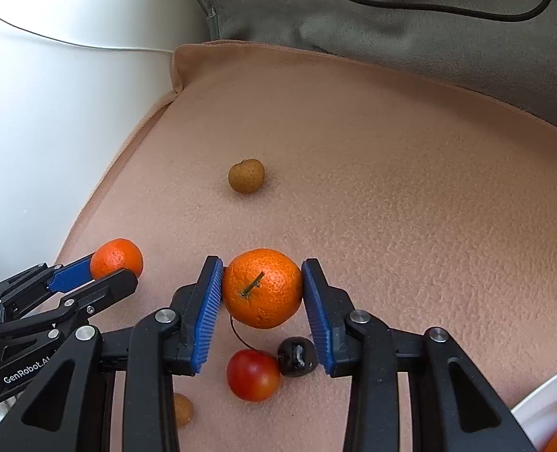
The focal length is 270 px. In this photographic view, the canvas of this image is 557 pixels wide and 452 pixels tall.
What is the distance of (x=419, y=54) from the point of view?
0.149m

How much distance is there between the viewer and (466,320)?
12.3 centimetres

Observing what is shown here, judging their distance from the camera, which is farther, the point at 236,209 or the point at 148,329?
the point at 236,209

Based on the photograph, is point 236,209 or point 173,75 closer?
point 236,209

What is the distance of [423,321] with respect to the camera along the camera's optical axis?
13.4 cm

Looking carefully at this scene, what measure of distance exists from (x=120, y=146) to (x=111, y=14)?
160mm

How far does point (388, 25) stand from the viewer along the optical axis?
150 mm

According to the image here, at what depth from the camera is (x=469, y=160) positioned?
0.494 ft

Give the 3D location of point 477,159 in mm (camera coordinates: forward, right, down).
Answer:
(148, 141, -41)

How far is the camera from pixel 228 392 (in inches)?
5.96

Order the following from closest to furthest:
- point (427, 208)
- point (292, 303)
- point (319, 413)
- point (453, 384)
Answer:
point (453, 384) → point (292, 303) → point (319, 413) → point (427, 208)

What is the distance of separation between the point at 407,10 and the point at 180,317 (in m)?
0.223

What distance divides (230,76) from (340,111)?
5.48 inches

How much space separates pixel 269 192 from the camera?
199 millimetres

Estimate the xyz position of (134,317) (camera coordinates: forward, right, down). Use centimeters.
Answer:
(19.5, -11.8, 8.0)

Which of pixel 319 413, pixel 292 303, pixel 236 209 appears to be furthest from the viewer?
pixel 236 209

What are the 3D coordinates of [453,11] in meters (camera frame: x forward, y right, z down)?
(0.084, 0.096, -0.107)

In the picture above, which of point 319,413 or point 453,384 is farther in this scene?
point 319,413

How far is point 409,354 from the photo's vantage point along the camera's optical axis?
68mm

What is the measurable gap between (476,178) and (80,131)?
0.366 m

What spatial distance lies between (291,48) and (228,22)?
8.8 centimetres

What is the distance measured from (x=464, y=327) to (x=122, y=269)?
0.686ft

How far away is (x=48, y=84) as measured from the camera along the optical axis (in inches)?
6.49
